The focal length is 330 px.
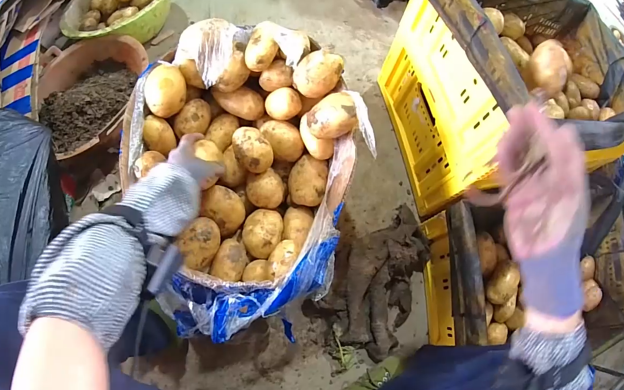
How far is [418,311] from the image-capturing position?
0.717m

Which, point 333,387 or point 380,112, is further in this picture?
point 380,112

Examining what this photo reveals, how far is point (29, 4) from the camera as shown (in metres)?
0.630

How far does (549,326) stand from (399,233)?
0.484m

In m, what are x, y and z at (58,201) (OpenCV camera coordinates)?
(-0.491, 0.006, 0.507)

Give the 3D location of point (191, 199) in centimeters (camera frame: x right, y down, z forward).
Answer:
(-15.5, 0.5, 40.6)

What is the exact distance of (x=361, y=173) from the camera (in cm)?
81.7

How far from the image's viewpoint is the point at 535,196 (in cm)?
26.1

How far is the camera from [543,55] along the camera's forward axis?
0.418 meters

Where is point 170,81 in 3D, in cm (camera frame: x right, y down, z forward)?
(-23.6, -19.7, 50.4)

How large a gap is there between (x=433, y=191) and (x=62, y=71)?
1073mm

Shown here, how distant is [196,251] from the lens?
514 mm

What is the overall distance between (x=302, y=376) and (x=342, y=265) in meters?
0.265

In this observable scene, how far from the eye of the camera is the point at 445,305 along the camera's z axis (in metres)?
0.669

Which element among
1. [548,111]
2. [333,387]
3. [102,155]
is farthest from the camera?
[102,155]

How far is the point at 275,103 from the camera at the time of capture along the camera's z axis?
58.5 cm

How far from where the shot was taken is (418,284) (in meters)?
0.737

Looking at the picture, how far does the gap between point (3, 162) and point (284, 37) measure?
0.566 m

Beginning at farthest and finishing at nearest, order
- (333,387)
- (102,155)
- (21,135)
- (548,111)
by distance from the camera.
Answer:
(102,155) → (333,387) → (548,111) → (21,135)

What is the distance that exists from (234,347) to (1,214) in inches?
21.71

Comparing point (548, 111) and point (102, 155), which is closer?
point (548, 111)

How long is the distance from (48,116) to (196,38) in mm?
564
